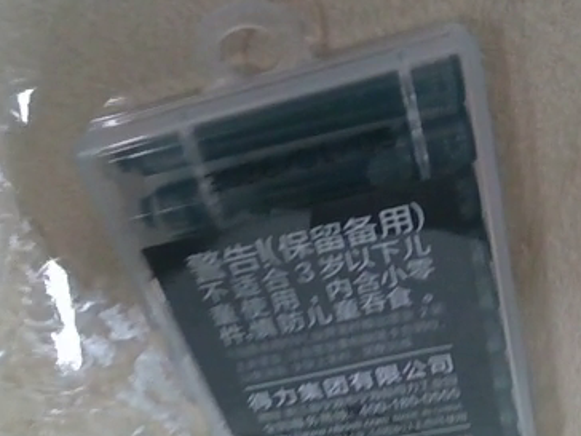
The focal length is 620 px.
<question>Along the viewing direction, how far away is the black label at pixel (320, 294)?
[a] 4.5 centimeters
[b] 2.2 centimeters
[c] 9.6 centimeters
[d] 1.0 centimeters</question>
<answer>[c]</answer>
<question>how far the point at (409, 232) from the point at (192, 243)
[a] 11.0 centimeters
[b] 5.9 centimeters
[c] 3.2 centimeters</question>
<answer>[c]</answer>
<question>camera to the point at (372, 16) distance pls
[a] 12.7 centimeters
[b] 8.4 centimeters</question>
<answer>[b]</answer>
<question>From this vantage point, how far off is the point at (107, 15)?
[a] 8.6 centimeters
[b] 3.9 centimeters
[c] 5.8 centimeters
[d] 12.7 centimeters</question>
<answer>[a]</answer>
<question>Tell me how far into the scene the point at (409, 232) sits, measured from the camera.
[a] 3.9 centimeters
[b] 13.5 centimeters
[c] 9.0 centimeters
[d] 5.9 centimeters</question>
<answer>[c]</answer>
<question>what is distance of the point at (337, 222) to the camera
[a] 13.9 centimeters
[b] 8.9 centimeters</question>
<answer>[b]</answer>
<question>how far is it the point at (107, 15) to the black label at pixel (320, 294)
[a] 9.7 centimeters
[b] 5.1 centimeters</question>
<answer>[b]</answer>
